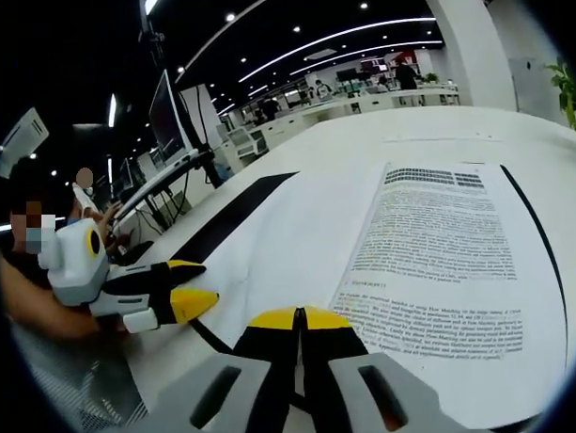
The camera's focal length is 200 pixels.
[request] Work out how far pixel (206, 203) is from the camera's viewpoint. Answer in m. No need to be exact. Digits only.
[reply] 0.49
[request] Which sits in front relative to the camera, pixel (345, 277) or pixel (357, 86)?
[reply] pixel (345, 277)
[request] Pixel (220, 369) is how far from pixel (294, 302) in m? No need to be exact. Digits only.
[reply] 0.09
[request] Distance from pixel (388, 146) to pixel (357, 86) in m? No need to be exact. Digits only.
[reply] 5.43
